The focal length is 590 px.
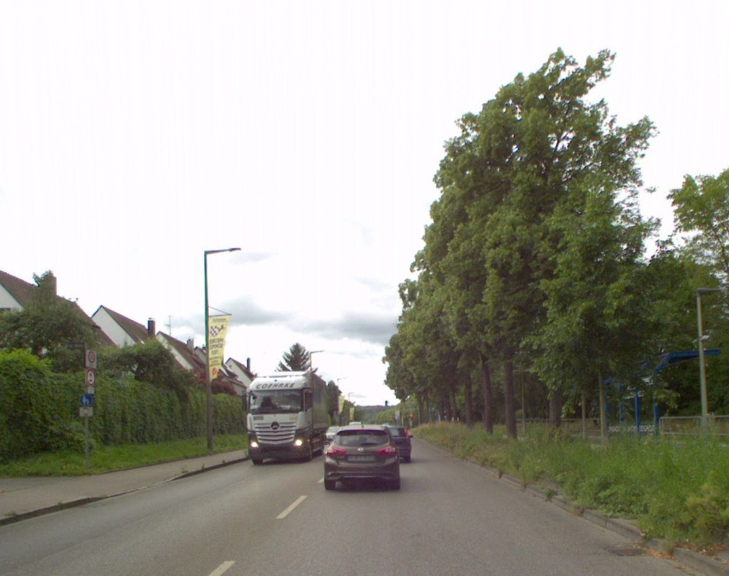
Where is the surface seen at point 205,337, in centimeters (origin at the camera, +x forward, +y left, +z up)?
(3292, 862, -275)

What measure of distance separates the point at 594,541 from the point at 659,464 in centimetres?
172

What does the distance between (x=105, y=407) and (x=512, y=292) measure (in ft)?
54.6

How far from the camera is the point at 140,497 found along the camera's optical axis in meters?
13.5

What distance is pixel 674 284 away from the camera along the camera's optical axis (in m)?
42.7

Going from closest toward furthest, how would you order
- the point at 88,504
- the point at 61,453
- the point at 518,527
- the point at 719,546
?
the point at 719,546 → the point at 518,527 → the point at 88,504 → the point at 61,453

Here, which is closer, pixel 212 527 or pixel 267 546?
pixel 267 546

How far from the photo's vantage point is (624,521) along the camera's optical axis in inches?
302

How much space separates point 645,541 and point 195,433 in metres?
31.8

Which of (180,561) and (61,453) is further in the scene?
(61,453)

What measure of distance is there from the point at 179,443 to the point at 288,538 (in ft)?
79.5

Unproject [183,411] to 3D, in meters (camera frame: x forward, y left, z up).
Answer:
(32.77, 10.11, -6.79)

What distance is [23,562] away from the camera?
673cm

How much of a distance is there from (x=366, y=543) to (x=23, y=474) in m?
15.8

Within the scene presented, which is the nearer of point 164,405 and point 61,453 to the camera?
point 61,453

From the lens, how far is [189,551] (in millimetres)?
6848

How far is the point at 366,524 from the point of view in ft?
27.7

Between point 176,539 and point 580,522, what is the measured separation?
5836mm

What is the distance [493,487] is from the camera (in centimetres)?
1310

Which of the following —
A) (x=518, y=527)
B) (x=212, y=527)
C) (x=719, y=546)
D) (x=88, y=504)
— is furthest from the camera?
(x=88, y=504)

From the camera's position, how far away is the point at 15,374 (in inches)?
801

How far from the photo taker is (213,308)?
3331cm

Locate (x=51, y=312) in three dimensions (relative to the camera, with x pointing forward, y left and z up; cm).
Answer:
(2564, 1304, -111)
